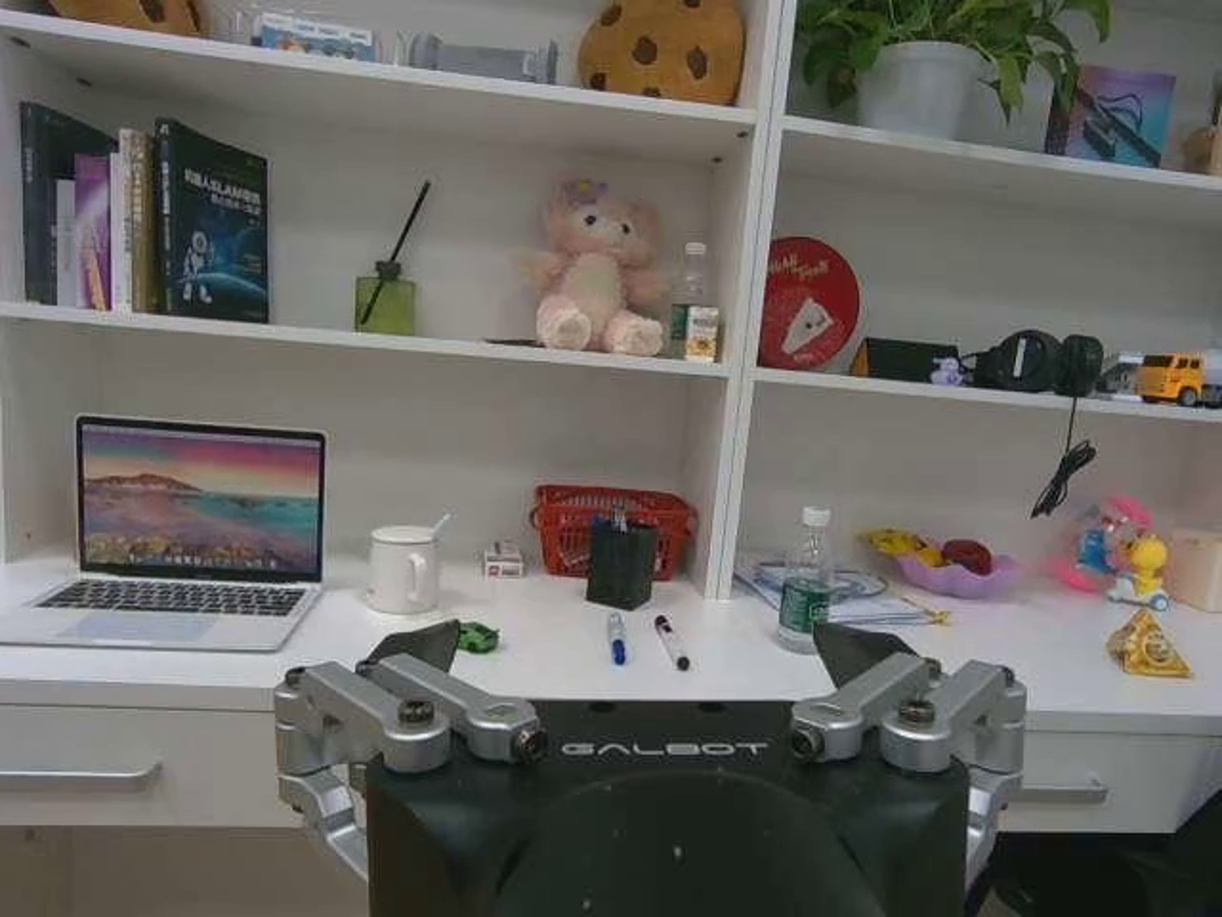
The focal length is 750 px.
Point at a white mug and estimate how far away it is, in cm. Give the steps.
Pixel: (400, 568)
Edges: (370, 558), (438, 566)
Span in pixels = √((438 - 370)² + (566 - 558)²) = 68 px
True span ≈ 8.1 cm
Depth = focal length · true span / span in pixels = 750 · 8.1 / 68 = 89.3 cm
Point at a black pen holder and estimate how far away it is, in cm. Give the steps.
Pixel: (621, 564)
Edges: (616, 606), (626, 524)
Span in pixels = √((626 - 616)² + (606 - 524)²) = 83 px
True span ≈ 11.2 cm
Depth = focal length · true span / span in pixels = 750 · 11.2 / 83 = 101.2 cm
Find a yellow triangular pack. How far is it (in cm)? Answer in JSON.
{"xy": [1148, 644], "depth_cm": 93.8}
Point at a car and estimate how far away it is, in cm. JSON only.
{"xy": [476, 637], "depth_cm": 80.6}
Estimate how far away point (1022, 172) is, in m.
1.075
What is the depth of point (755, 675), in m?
0.818
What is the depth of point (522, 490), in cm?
124.4
